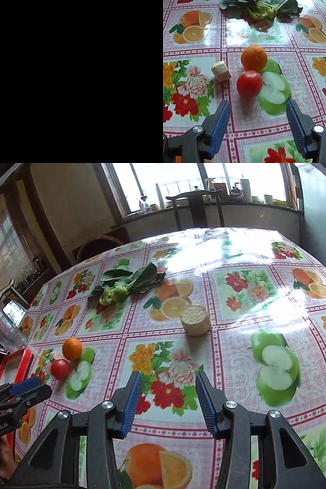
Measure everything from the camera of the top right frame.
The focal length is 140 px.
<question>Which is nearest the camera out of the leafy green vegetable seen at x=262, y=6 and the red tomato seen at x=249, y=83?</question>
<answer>The red tomato.</answer>
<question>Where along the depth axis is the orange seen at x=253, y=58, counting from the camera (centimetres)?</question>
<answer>Around 16.9 cm.</answer>
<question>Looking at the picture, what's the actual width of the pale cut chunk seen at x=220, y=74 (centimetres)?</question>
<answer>Around 1.8 cm.</answer>
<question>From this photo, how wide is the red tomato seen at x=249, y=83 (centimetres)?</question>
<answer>Around 3.0 cm.</answer>
